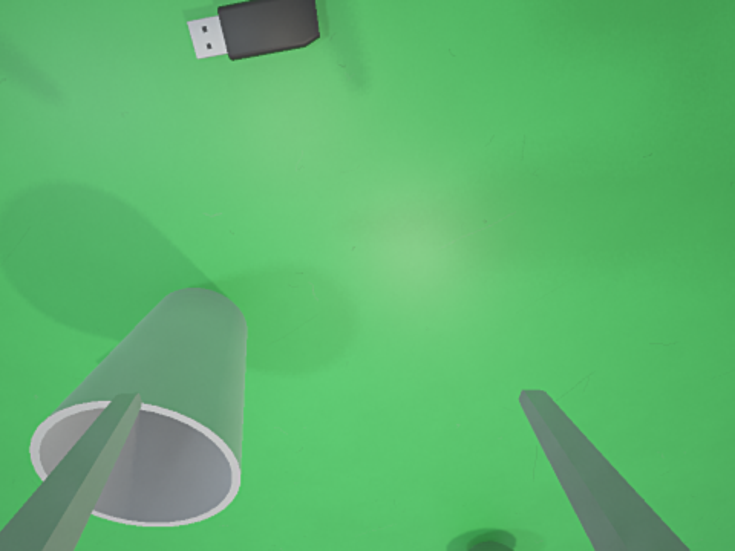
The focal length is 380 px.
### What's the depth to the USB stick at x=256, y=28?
I'd say 13.2 centimetres.

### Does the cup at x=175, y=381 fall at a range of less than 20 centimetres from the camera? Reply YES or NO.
YES

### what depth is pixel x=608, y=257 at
It's roughly 21.0 centimetres from the lens.

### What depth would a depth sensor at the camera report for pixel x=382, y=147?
The depth is 16.7 centimetres.

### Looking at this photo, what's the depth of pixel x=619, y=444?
29.1 centimetres from the camera.

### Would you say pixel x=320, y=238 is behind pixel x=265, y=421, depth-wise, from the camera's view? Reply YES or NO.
NO

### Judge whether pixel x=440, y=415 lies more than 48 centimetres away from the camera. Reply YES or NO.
NO

